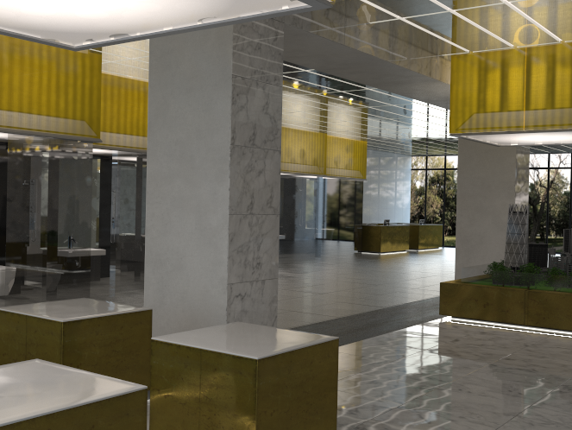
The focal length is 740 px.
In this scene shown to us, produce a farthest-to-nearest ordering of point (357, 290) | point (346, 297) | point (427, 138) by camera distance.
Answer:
1. point (427, 138)
2. point (357, 290)
3. point (346, 297)

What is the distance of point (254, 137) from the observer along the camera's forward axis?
36.3 feet

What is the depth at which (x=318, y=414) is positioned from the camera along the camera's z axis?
300 inches

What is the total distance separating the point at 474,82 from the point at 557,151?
101 ft

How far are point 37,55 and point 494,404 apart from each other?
10.9 meters

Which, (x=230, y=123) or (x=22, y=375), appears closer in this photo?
(x=22, y=375)

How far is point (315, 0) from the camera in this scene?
19.2ft

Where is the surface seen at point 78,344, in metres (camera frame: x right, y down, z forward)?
(-2.39, 1.49, 8.22)

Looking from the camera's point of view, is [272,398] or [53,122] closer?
[272,398]

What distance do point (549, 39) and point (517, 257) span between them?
5.59 m

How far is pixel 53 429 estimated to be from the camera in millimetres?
4618

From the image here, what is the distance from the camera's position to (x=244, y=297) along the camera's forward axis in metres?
11.0

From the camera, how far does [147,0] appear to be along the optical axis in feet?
19.1

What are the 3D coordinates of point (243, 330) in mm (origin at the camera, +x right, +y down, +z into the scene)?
(-475, 1249, 8038)

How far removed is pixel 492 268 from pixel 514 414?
9.28 meters

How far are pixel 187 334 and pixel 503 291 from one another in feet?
35.7

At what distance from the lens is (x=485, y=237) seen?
22769mm

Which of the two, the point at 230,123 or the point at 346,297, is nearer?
the point at 230,123

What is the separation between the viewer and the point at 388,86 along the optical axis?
1811 cm

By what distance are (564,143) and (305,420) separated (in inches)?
548

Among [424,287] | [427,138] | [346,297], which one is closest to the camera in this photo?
[346,297]

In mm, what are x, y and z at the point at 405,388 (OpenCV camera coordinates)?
(1618, 2419, 10778)

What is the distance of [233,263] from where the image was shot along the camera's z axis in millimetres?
10715
